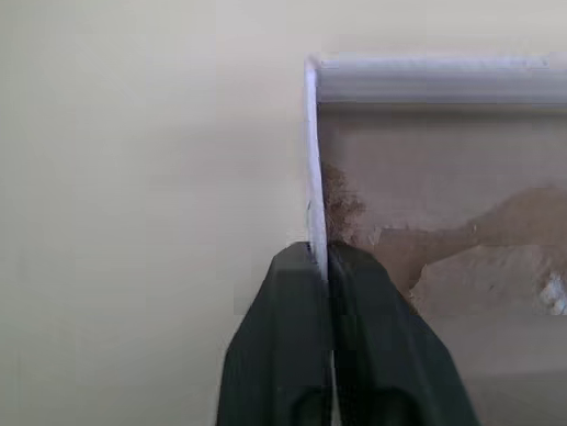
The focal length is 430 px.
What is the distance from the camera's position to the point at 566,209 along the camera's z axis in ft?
0.365

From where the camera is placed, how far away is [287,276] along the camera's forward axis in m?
0.075

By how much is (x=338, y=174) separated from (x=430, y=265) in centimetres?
3.3

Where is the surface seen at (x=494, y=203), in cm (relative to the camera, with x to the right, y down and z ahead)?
(5.3, -0.2, 10.9)

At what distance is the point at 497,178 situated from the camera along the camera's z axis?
4.35 inches

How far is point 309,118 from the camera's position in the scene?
9.0 centimetres

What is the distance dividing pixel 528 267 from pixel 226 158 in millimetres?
81

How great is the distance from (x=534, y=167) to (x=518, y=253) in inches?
0.90

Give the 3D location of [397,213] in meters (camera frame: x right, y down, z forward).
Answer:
(0.029, 0.000, 0.109)

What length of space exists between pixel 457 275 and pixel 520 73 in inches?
2.04

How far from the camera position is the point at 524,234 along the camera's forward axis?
0.109 meters

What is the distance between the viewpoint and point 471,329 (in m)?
0.113

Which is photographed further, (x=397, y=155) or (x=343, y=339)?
(x=397, y=155)

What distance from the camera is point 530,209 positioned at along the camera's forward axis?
11.0 cm

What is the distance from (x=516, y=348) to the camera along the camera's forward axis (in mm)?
114

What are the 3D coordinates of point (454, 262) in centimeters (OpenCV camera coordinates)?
(4.3, 1.3, 10.8)

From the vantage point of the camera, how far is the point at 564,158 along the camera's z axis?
11.4 cm

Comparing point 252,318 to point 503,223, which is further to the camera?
point 503,223

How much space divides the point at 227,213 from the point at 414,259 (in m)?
0.048

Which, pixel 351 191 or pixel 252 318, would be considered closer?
pixel 252 318
